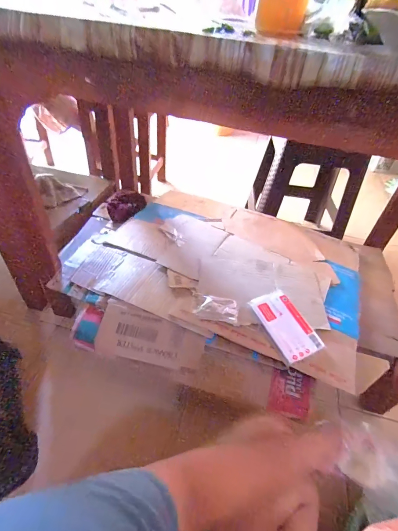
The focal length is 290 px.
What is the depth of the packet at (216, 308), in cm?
65.0
